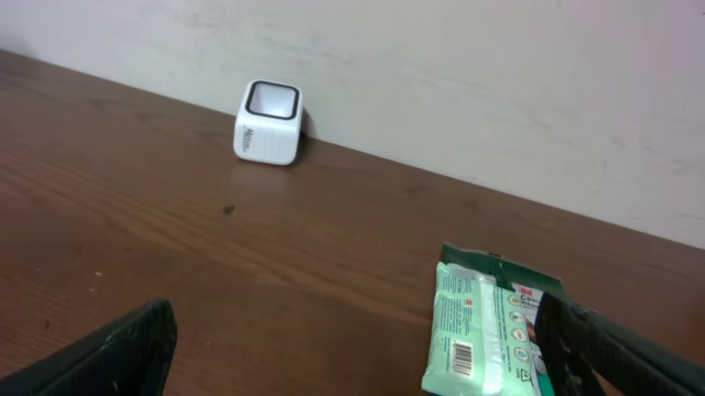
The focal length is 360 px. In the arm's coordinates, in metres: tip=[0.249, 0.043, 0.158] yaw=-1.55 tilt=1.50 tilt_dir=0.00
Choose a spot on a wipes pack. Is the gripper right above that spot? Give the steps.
Wipes pack: pixel (468, 329)
Going straight down, the gripper lands: below the image
Gap right in the image: about 0.123 m
Gap up in the image: about 0.135 m
Image right, in the arm's axes = (cos(yaw), sin(yaw)) = (cos(-1.55), sin(-1.55)) = (0.021, -1.000)
Image up, in the arm's axes = (-sin(yaw), cos(yaw)) = (1.000, 0.021)
Move = gap right * image right + gap up * image up = 0.123 * (0.021, -1.000) + 0.135 * (1.000, 0.021) = (0.138, -0.120) m
Goal = tip + move = (0.249, 0.043) + (0.138, -0.120) = (0.387, -0.077) m
Distance to move = sqrt(0.138^2 + (-0.120)^2) = 0.183 m
Lined up (within 0.02 m)? 0.183 >= 0.02, so no
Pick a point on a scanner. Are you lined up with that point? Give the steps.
Scanner: pixel (270, 122)
Going straight down, the gripper lands: below the image
Gap right in the image: about -0.094 m
Gap up in the image: about 0.412 m
Image right, in the arm's axes = (cos(yaw), sin(yaw)) = (cos(-1.55), sin(-1.55)) = (0.021, -1.000)
Image up, in the arm's axes = (-sin(yaw), cos(yaw)) = (1.000, 0.021)
Move = gap right * image right + gap up * image up = -0.094 * (0.021, -1.000) + 0.412 * (1.000, 0.021) = (0.410, 0.103) m
Goal = tip + move = (0.249, 0.043) + (0.410, 0.103) = (0.659, 0.146) m
Distance to move = sqrt(0.410^2 + 0.103^2) = 0.423 m
Lined up (within 0.02 m)? 0.423 >= 0.02, so no
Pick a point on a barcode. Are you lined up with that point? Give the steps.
Barcode: pixel (461, 358)
Going straight down, the gripper lands: below the image
Gap right in the image: about 0.110 m
Gap up in the image: about 0.109 m
Image right, in the arm's axes = (cos(yaw), sin(yaw)) = (cos(-1.55), sin(-1.55)) = (0.021, -1.000)
Image up, in the arm's axes = (-sin(yaw), cos(yaw)) = (1.000, 0.021)
Move = gap right * image right + gap up * image up = 0.110 * (0.021, -1.000) + 0.109 * (1.000, 0.021) = (0.111, -0.108) m
Goal = tip + move = (0.249, 0.043) + (0.111, -0.108) = (0.360, -0.065) m
Distance to move = sqrt(0.111^2 + (-0.108)^2) = 0.155 m
Lined up (within 0.02 m)? 0.155 >= 0.02, so no
